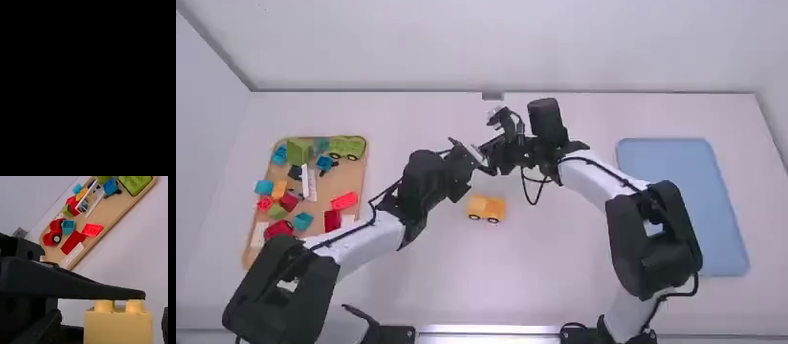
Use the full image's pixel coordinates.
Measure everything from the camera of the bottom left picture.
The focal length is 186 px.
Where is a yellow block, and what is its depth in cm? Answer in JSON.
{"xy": [118, 333], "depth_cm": 8.8}
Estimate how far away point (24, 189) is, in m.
0.685
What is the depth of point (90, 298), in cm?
10.2
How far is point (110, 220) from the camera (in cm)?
44.6
